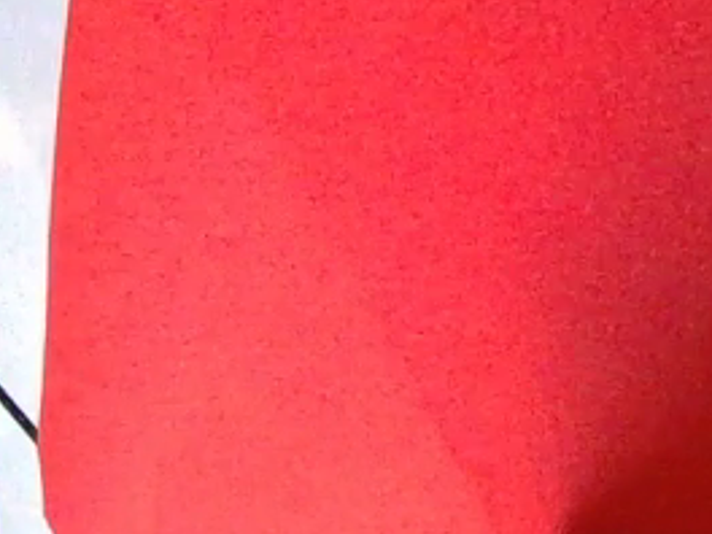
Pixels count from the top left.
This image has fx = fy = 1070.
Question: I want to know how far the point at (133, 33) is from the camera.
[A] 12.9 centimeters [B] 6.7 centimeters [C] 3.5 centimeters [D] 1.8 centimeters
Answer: A

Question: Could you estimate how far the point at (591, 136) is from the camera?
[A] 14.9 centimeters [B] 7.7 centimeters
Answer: B

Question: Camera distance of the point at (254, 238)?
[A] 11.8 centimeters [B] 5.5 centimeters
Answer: A

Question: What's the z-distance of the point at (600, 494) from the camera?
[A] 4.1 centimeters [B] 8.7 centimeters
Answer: B

